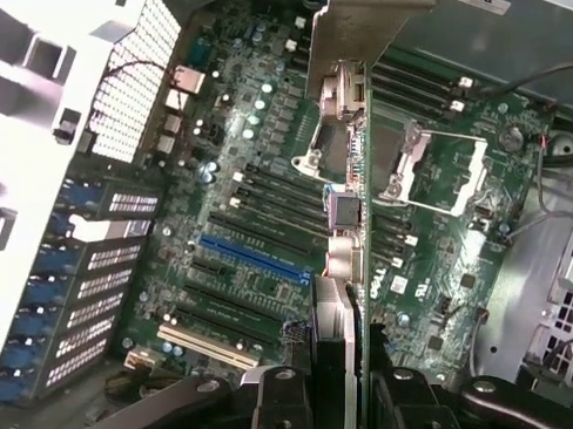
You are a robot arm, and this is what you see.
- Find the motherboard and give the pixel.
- 228,191
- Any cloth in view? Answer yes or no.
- no
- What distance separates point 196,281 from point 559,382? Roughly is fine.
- 28 centimeters
